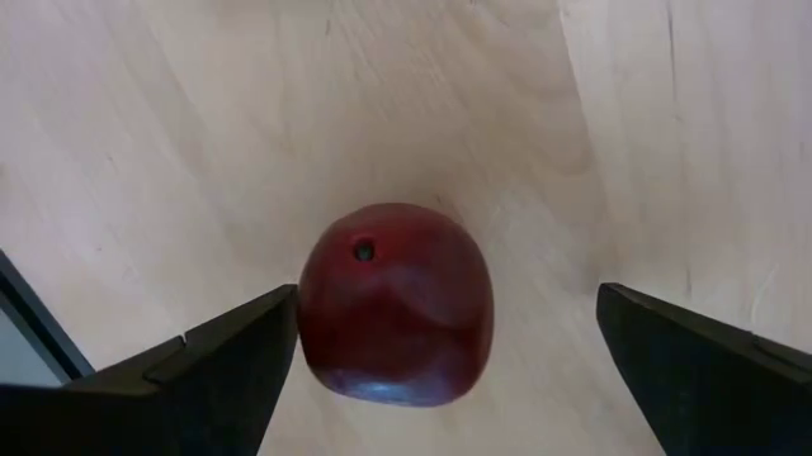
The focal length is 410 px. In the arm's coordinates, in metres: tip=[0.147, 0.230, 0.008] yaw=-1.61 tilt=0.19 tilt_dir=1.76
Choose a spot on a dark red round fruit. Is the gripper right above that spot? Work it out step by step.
Dark red round fruit: at (396, 304)
Going straight down, the gripper lands at: (447, 299)
Error right in the image ≈ -0.008 m
Error up in the image ≈ 0.018 m
Image right, in the arm's axes = (cos(yaw), sin(yaw)) = (cos(-1.61), sin(-1.61)) = (-0.039, -0.999)
Image up, in the arm's axes = (-sin(yaw), cos(yaw)) = (0.999, -0.039)
Move = error right * image right + error up * image up = -0.008 * (-0.039, -0.999) + 0.018 * (0.999, -0.039) = (0.018, 0.007) m
Target = tip + move = (0.147, 0.230) + (0.018, 0.007) = (0.165, 0.237) m
Distance to move = sqrt(0.018^2 + 0.007^2) = 0.019 m
Lined up (within 0.02 m)? 0.019 < 0.02, so yes
